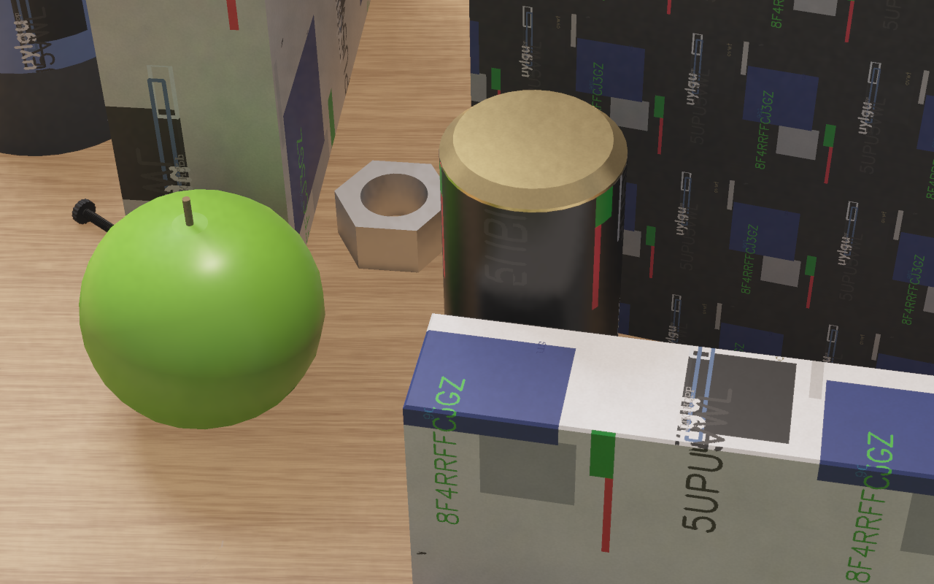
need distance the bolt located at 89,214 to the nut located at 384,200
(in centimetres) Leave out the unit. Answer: 11.1
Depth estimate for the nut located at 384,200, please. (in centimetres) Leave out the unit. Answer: 69.8
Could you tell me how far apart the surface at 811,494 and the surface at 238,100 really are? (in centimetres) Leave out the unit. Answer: 23.9
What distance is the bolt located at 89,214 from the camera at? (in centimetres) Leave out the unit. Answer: 69.8
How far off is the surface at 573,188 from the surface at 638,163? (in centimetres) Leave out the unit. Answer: 10.0
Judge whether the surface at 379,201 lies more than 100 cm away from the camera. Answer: No.
